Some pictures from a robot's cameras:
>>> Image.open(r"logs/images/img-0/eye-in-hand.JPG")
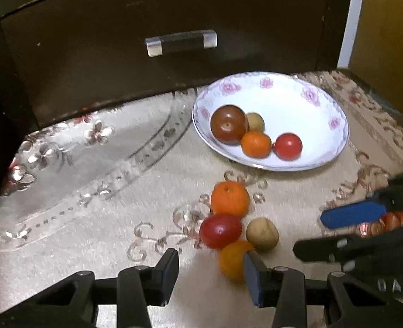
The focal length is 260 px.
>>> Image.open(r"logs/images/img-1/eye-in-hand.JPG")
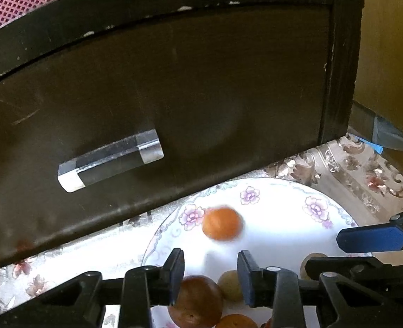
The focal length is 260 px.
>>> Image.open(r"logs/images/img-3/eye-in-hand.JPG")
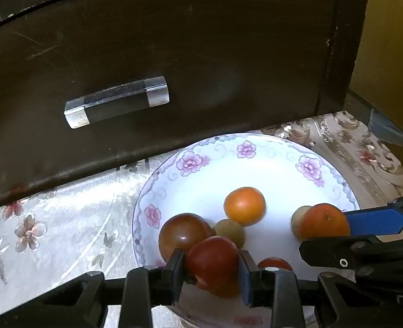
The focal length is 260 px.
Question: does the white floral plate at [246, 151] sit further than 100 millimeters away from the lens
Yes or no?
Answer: Yes.

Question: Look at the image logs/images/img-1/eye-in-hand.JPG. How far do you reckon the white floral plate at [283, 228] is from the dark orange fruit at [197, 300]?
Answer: About 107 millimeters.

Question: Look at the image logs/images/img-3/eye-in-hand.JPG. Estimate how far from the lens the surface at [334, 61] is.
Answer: The camera is 257 millimeters from the surface at [334, 61].

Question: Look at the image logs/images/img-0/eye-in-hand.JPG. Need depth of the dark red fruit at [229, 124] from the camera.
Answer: 267 millimeters or so.

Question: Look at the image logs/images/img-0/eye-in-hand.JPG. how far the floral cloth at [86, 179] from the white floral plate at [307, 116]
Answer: Straight line: 281 millimeters.

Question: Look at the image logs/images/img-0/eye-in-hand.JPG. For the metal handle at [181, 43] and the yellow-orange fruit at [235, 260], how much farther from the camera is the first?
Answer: Roughly 129 millimeters.

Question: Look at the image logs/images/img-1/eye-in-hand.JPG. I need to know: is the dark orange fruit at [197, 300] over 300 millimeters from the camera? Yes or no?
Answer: No.

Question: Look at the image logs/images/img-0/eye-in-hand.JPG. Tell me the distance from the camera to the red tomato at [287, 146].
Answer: Its depth is about 256 millimeters.

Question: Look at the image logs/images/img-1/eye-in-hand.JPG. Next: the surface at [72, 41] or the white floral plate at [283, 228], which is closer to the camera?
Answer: The surface at [72, 41] is closer.

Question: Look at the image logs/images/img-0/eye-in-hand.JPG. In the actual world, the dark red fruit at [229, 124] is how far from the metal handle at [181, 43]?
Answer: roughly 131 millimeters

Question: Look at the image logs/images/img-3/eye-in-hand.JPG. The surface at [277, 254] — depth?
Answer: Around 193 millimeters.

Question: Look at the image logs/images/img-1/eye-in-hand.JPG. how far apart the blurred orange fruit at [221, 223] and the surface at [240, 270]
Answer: 90 millimeters or so.

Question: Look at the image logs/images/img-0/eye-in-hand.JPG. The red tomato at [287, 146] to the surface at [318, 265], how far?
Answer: About 120 millimeters, straight-line.

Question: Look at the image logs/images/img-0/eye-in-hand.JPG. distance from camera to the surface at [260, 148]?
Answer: I'd estimate 261 millimeters.

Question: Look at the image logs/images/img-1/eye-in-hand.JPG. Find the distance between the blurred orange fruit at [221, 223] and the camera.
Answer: The camera is 216 millimeters from the blurred orange fruit at [221, 223].

